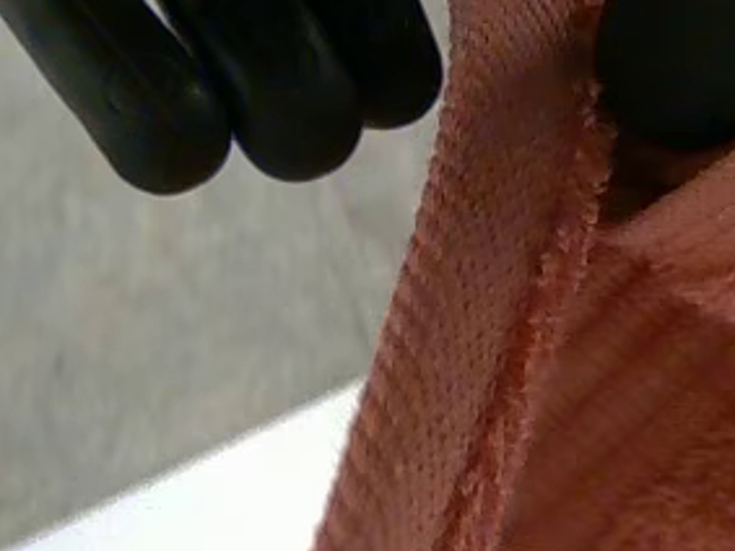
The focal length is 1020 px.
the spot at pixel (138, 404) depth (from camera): 71 cm
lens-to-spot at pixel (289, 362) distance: 74 cm
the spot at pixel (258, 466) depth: 68 cm
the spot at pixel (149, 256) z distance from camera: 69 cm
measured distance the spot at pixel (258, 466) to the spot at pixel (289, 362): 9 cm
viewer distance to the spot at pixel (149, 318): 70 cm
